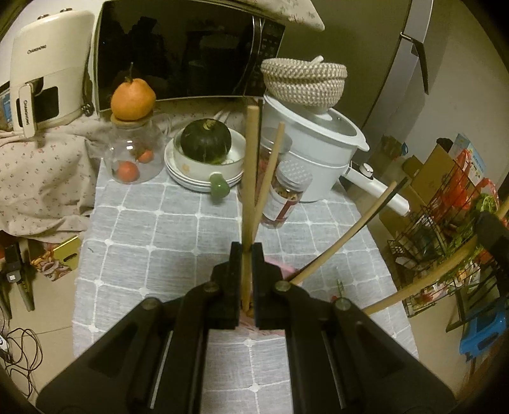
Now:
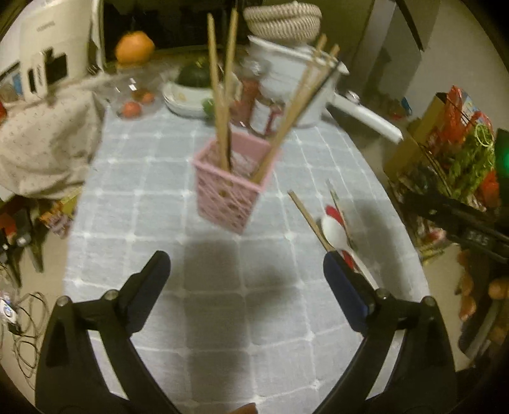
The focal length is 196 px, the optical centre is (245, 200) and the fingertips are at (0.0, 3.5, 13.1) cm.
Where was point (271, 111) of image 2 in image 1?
[287, 200]
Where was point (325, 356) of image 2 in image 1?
out of view
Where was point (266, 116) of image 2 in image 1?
[280, 204]
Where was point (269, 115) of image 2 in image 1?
[284, 204]
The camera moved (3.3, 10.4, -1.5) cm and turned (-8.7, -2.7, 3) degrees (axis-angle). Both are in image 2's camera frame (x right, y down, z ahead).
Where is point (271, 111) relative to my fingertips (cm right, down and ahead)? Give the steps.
In image 1: (287, 200)
Lens distortion: too large to triangulate
Depth ≈ 30.7 cm
Right of the camera ≈ 4.4 cm
Down from the camera ≈ -15.1 cm
From the fingertips = (right, down, depth) − fingertips = (4.4, -15.1, 30.7) − (0.0, 3.5, 13.1) = (4.4, -18.6, 17.6) cm
Is that point where the fingertips would close? no
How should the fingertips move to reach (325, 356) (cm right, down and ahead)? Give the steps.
In image 1: out of view, so can't triangulate
Depth ≈ 16.5 cm
Right of the camera ≈ 9.6 cm
Down from the camera ≈ 18.9 cm
From the fingertips = (right, down, depth) − fingertips = (9.6, 18.9, 16.5) − (0.0, 3.5, 13.1) = (9.6, 15.4, 3.4) cm
Is that point where the fingertips would close? no
